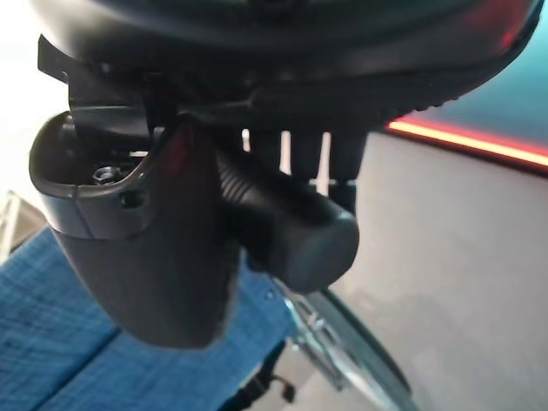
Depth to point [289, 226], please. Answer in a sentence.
The camera's distance to point [289, 226] comes out to 0.080 meters.
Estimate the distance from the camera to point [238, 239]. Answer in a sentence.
The scene depth at point [238, 239] is 0.087 meters.
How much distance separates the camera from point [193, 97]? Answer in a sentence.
The scene depth at point [193, 97] is 0.062 meters.
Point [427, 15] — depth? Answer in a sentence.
The picture puts point [427, 15] at a depth of 0.050 meters.
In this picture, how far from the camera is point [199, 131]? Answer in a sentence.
The camera sees point [199, 131] at a depth of 0.068 meters.
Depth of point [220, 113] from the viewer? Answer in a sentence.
Looking through the camera, point [220, 113] is about 0.066 meters away.
